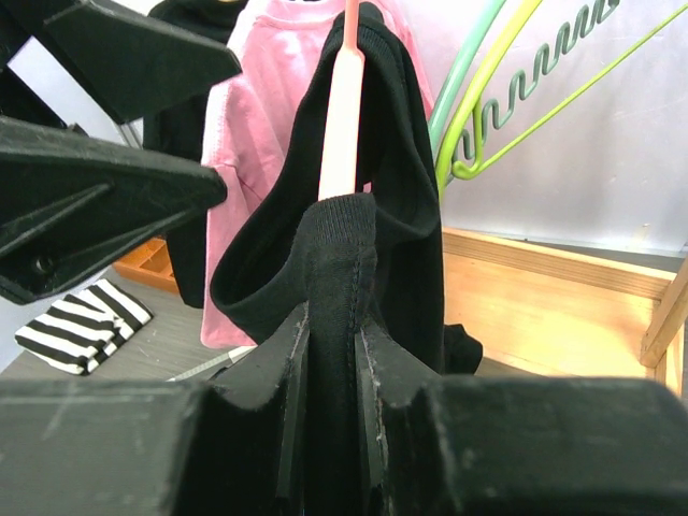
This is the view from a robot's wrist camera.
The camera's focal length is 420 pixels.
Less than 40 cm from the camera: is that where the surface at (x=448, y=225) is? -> No
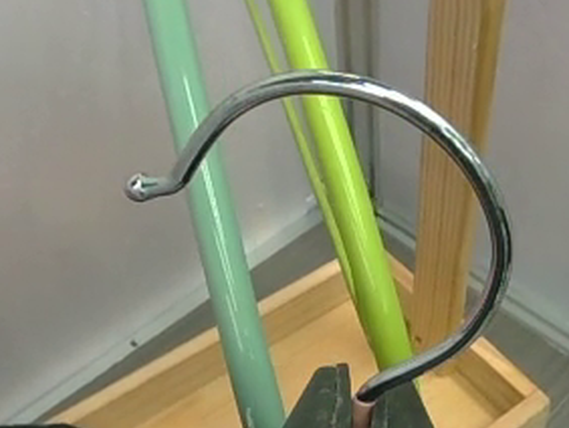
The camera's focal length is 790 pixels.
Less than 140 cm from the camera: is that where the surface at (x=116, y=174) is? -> Yes
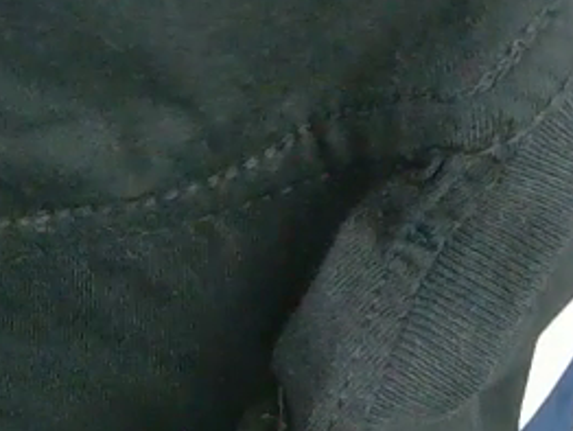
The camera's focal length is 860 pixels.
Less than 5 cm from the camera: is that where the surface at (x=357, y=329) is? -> No
